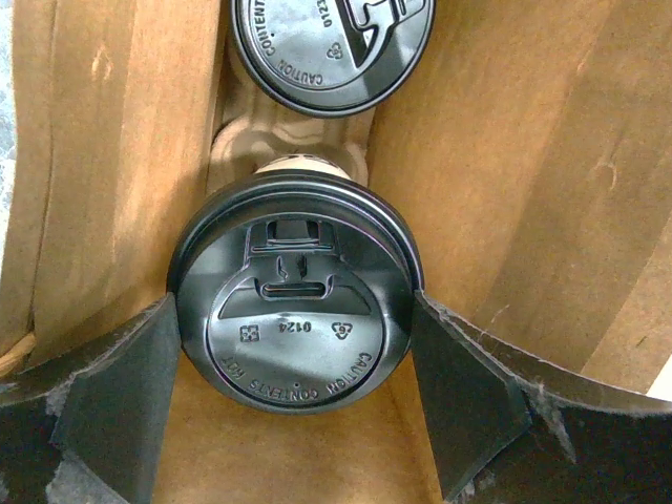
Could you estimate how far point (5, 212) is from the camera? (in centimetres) around 23.6 cm
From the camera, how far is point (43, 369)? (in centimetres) around 8.3 cm
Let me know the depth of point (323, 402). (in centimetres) around 15.4 cm
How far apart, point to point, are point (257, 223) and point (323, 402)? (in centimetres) around 6.7 cm
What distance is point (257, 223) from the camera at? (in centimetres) around 13.1 cm
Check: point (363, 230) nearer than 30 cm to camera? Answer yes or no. yes
